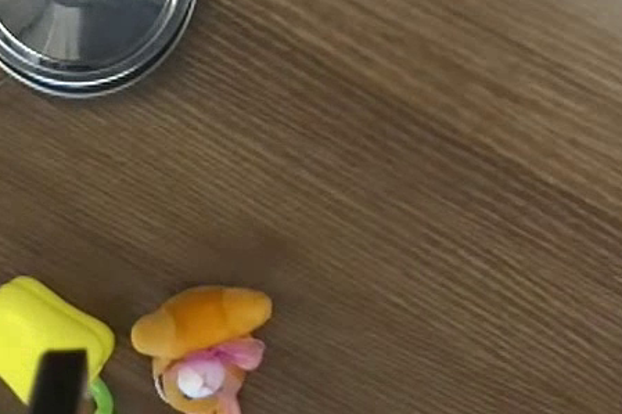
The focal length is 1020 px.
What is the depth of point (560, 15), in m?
0.415
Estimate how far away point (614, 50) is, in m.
0.414
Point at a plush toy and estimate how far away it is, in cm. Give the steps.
Pixel: (201, 348)
Edges: (158, 394), (258, 340)
Span in the image = √((258 − 158)² + (394 − 340)²) = 114 px
Real span ≈ 5.4 cm
Distance = focal length × real span / span in the image = 1020 × 5.4 / 114 = 48.3 cm
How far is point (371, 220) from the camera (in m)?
0.448
